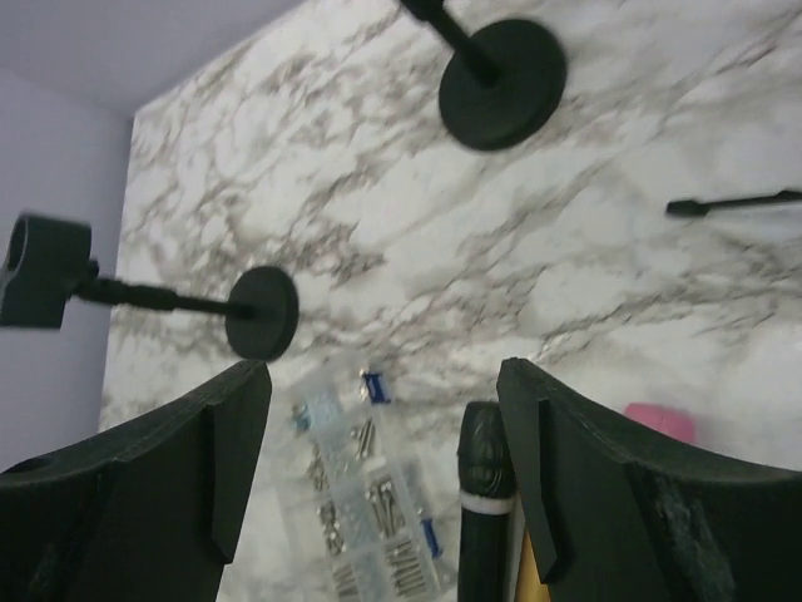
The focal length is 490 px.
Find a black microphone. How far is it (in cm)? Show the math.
Position in the image: (483, 452)
Endpoints: (461, 501), (513, 501)
Size in pixels = 513 - 461 = 52 px
True size ≈ 3.5 cm
Depth = focal length * true size / size in pixels = 490 * 3.5 / 52 = 33.0 cm
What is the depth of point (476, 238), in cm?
40.0
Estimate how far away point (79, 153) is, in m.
0.792
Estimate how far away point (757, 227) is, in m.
0.289
